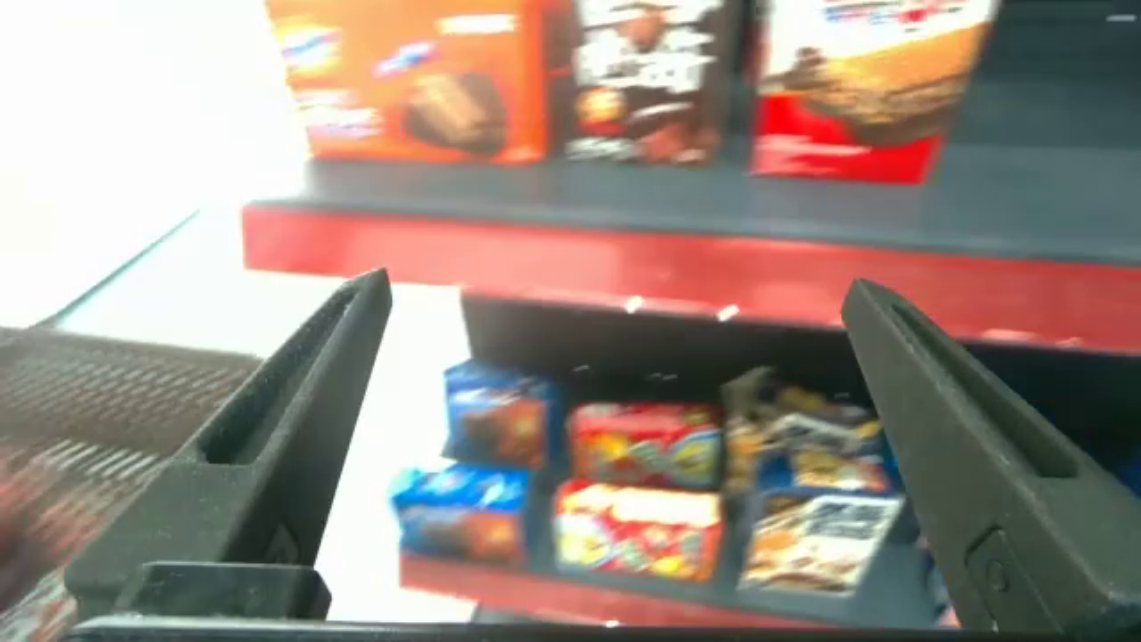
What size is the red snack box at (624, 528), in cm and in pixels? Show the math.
Actual size ≈ 16.0 cm
Edge pixels: (555, 522), (719, 538)
Apparent size = √((719 - 555)² + (538 - 522)²) = 165 px
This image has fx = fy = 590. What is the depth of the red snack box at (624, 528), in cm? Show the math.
Depth = focal length · actual size / apparent size = 590 · 16.0 / 165 = 57.2 cm
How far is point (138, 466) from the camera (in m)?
0.358
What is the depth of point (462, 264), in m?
0.333
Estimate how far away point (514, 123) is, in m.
0.361
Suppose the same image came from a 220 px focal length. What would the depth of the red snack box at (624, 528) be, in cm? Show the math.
Depth = focal length · actual size / apparent size = 220 · 16.0 / 165 = 21.3 cm
